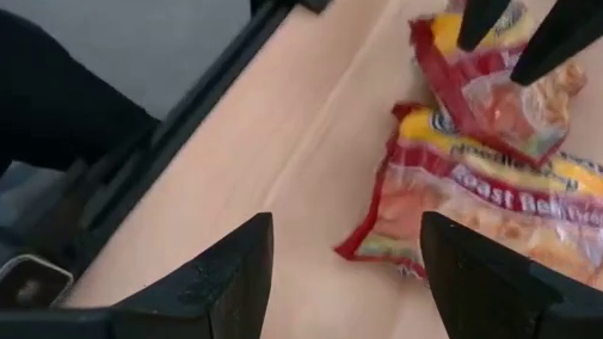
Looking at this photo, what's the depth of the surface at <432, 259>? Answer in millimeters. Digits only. 96
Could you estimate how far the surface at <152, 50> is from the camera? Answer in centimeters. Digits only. 123.8
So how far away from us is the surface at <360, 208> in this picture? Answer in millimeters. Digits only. 222
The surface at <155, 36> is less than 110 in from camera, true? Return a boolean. True
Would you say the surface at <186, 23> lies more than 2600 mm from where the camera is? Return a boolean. False
